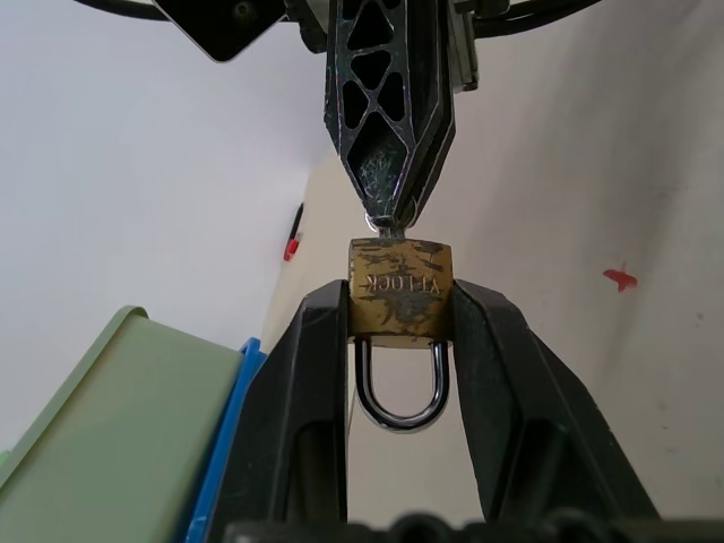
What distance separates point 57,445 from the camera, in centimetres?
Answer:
38.2 cm or so.
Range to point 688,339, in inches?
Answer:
I'd estimate 5.3 in.
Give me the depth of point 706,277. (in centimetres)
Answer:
Roughly 13.8 cm from the viewpoint.
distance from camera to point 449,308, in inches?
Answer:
Maybe 3.7 in.
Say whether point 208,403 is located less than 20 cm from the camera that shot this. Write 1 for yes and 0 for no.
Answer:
0
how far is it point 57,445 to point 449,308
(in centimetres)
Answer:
Around 42.8 cm, point to point.
